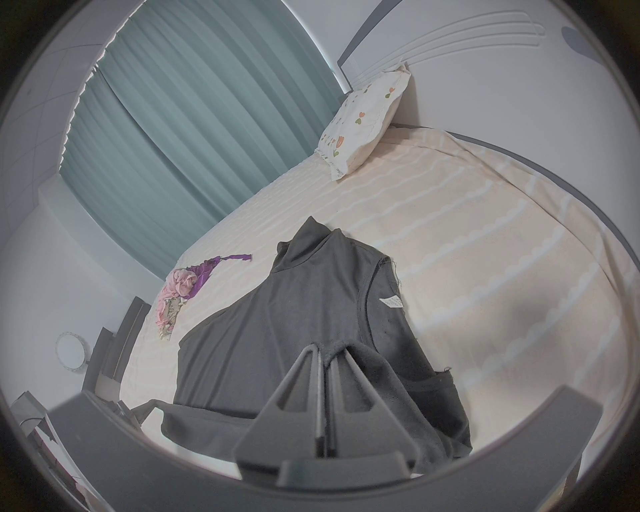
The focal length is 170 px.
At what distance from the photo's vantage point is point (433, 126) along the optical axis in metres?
0.400

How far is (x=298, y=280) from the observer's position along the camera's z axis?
331mm

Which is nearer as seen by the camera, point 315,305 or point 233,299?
point 315,305

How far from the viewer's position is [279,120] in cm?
114.7

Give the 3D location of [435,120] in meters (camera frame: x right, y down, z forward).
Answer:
(0.351, -0.409, 0.374)

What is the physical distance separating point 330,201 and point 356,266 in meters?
0.274

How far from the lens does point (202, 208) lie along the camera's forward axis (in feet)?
4.874

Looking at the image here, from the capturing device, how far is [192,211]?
1484 mm

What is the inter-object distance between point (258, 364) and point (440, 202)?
0.428 metres

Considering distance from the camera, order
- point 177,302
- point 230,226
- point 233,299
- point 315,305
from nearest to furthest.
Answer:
point 315,305 < point 233,299 < point 177,302 < point 230,226

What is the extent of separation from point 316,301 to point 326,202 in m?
0.312

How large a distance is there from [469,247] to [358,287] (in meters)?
0.173

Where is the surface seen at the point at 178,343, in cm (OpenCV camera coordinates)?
(-47.7, 29.6, 44.2)

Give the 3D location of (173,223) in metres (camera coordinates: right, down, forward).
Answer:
(-1.589, -0.353, 1.523)

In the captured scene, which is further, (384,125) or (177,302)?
(177,302)

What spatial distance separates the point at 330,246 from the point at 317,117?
1.405 meters

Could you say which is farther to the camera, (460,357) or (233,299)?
(233,299)

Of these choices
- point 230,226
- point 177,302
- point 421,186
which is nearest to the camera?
point 421,186

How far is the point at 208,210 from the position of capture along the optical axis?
1.532m

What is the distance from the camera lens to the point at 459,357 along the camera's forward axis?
0.433ft

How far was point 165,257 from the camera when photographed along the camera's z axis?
1.777 metres

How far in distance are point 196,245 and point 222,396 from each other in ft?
4.872

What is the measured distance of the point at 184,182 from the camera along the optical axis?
1311mm
